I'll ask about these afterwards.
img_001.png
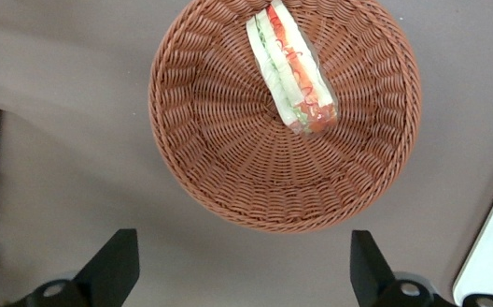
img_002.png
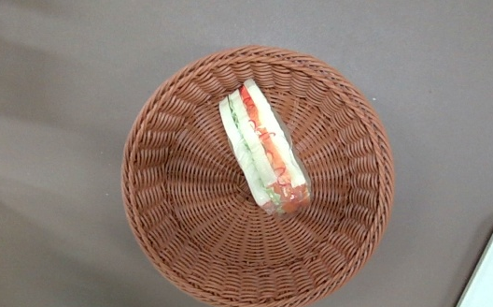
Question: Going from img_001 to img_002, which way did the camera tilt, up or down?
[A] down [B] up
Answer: [B]

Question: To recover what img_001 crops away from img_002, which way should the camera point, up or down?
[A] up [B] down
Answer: [A]

